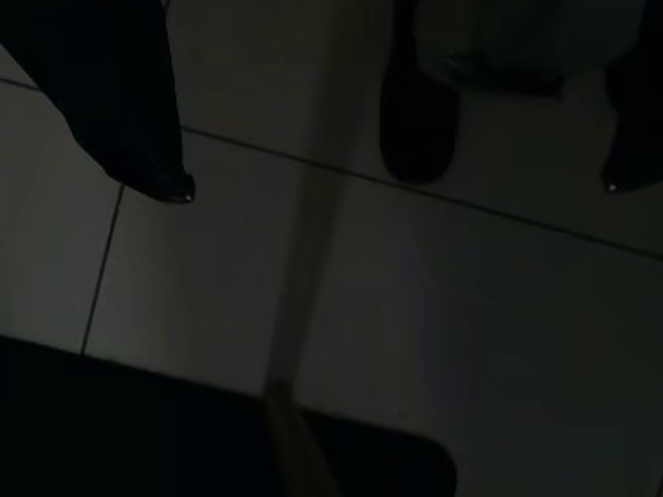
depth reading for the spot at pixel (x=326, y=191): 0.639 meters
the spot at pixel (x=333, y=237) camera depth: 0.643 meters
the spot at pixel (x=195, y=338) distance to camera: 0.655 meters
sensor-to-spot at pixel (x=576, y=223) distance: 0.647 meters
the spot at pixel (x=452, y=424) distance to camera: 0.663 meters
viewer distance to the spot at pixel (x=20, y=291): 0.653 meters
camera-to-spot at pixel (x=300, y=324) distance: 0.651 meters
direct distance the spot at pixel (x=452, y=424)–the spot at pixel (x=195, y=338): 0.260 meters
